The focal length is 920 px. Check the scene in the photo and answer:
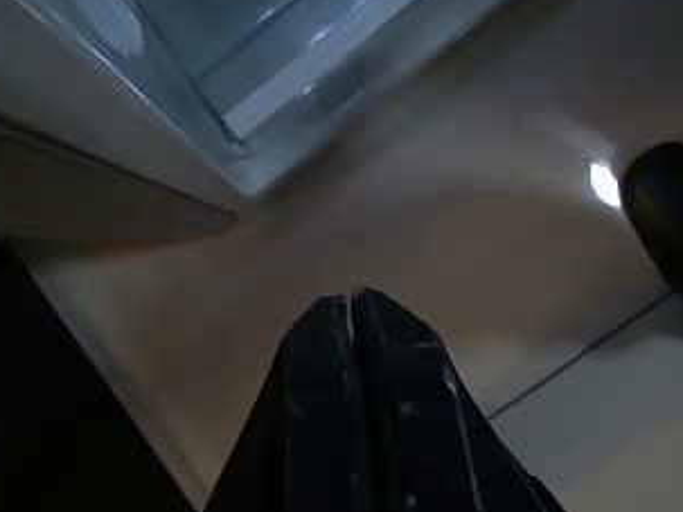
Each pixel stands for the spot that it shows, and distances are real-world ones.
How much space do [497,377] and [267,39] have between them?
37.2 cm

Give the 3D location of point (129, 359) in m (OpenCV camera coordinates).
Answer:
(-0.154, 0.075, 0.657)

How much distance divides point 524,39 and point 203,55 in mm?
355

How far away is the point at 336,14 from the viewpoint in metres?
0.384

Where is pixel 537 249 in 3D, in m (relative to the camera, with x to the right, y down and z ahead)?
(0.143, -0.006, 0.674)

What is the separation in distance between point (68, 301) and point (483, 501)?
0.615 meters

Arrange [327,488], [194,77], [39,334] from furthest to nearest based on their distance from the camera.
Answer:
[39,334] → [194,77] → [327,488]

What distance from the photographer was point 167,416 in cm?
66.1

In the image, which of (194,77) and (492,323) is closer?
(194,77)

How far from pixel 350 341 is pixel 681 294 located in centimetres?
64.0

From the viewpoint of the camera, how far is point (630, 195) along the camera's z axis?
672 millimetres

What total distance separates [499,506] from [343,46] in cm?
32.1

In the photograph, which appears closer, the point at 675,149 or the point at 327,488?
the point at 327,488

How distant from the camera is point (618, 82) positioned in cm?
67.3

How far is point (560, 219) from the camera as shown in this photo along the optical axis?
674 mm

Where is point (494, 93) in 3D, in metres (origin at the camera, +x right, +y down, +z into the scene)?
(0.111, -0.119, 0.668)

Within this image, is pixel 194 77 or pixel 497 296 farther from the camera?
pixel 497 296

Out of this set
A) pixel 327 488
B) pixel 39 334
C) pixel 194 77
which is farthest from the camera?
pixel 39 334

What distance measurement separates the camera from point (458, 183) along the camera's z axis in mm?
667

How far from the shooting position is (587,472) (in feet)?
2.234

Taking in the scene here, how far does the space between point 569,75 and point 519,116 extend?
0.155 ft

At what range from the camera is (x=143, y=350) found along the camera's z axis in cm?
65.7

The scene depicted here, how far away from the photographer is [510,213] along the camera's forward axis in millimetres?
671
